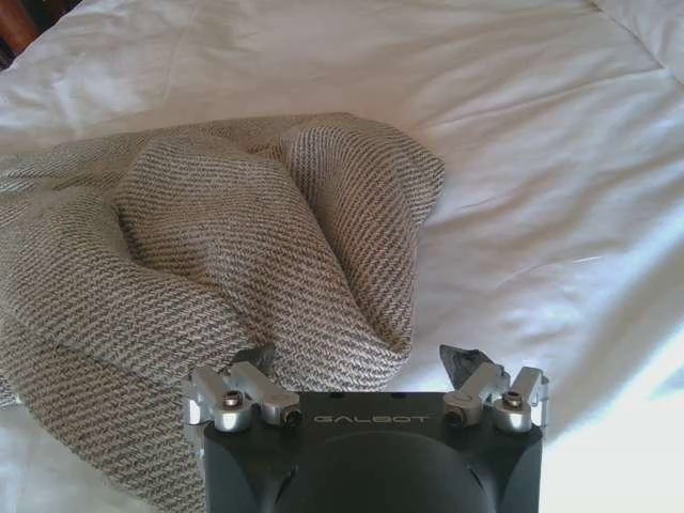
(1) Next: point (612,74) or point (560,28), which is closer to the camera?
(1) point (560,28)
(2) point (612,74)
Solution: (2) point (612,74)
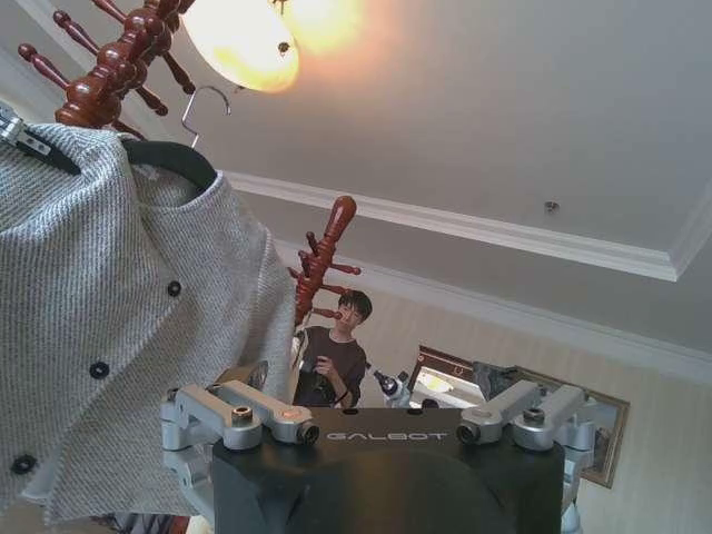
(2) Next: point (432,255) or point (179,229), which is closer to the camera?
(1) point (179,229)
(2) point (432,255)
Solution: (1) point (179,229)
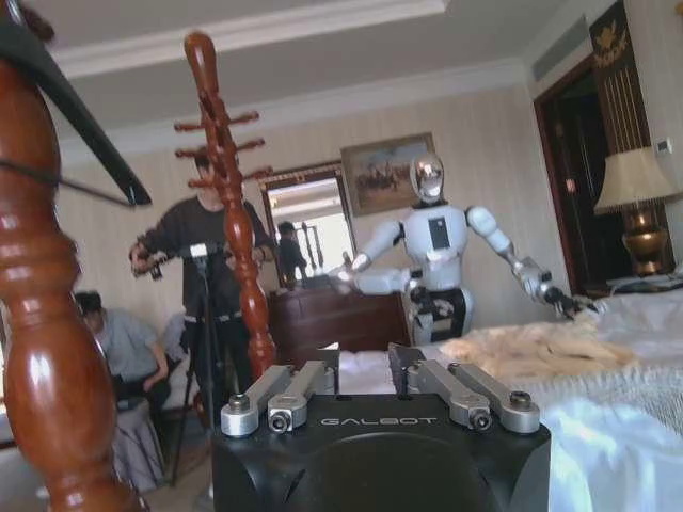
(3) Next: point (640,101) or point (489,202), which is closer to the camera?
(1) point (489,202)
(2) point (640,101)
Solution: (2) point (640,101)
